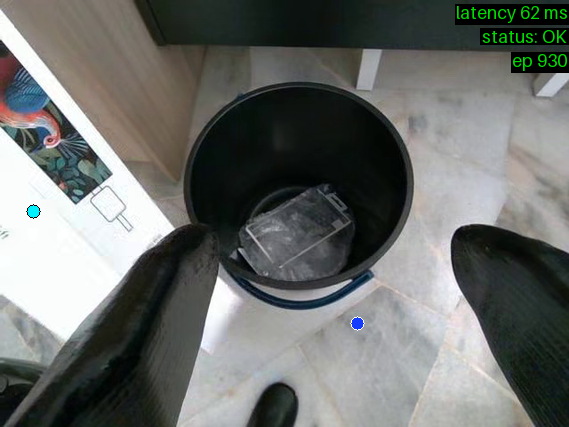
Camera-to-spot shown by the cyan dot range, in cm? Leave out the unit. 23.1
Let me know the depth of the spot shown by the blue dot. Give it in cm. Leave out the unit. 64.2
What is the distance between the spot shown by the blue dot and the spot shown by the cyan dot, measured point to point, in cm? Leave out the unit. 54.8
